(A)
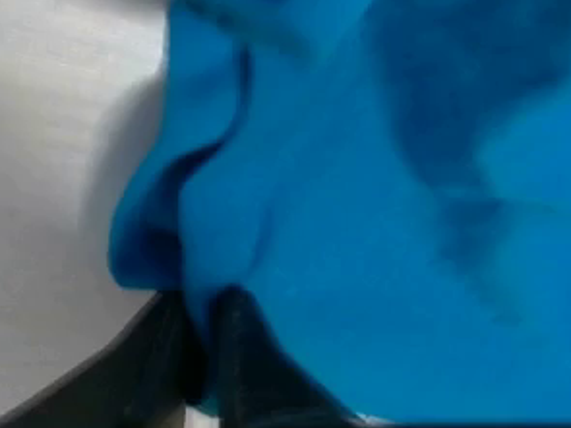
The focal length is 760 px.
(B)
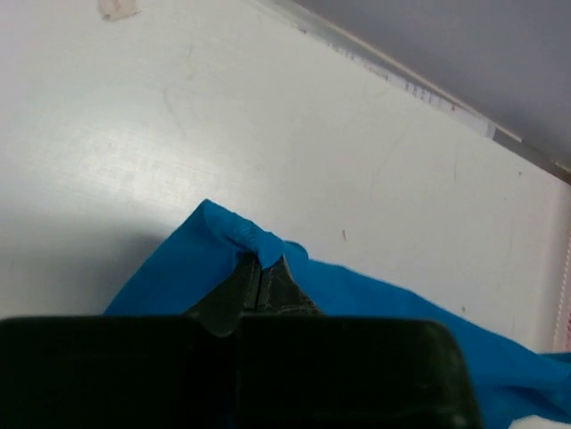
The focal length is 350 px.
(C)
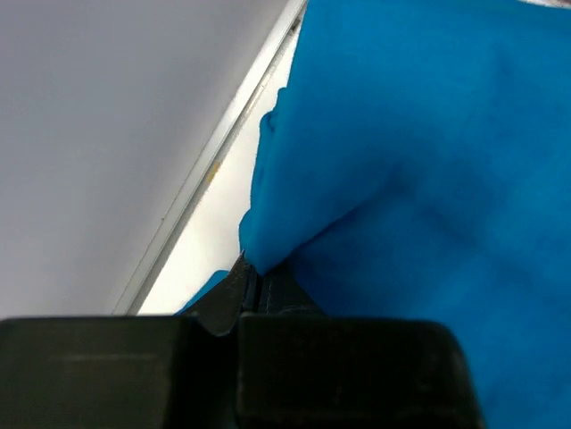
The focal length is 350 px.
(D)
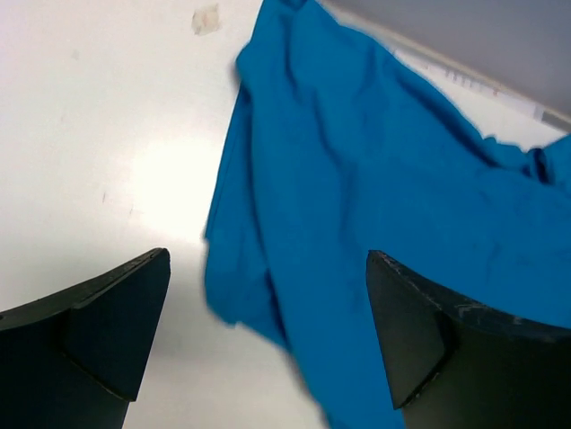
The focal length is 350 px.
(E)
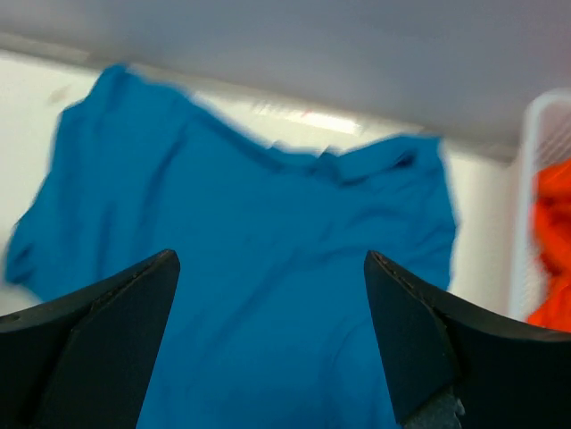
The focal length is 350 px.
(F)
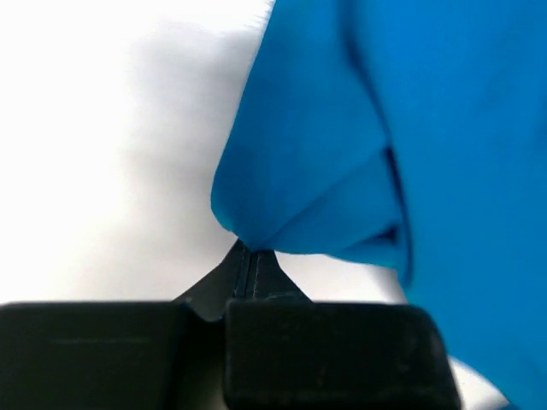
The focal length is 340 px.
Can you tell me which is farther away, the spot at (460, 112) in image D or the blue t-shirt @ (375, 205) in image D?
spot at (460, 112) in image D
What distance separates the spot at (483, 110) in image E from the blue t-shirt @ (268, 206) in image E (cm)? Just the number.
30.5
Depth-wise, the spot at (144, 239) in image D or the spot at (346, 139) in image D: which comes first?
spot at (144, 239) in image D
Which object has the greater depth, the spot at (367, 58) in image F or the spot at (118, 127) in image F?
spot at (118, 127) in image F
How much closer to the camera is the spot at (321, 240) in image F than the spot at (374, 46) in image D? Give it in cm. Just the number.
18.1
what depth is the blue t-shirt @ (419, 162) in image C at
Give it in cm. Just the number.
14.4
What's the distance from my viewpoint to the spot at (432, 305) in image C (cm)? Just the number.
14.8
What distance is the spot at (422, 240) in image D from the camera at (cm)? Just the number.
38.8
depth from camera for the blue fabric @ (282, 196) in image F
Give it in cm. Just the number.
19.3
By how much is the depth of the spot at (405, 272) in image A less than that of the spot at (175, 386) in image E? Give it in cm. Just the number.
20.7
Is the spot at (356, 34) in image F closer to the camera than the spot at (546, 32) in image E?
Yes
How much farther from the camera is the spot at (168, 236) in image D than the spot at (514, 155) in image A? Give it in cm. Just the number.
15.9
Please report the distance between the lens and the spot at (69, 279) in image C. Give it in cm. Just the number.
22.7
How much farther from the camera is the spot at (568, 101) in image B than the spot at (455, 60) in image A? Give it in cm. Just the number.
24.5
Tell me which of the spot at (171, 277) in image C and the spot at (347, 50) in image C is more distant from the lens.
spot at (171, 277) in image C
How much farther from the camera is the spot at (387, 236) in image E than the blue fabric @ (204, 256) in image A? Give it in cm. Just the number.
27.7
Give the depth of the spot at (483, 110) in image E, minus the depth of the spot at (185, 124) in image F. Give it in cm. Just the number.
24.9
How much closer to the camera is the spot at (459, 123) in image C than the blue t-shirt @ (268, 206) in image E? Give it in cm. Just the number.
29.9
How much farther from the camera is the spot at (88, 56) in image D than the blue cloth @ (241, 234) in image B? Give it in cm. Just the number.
15.4
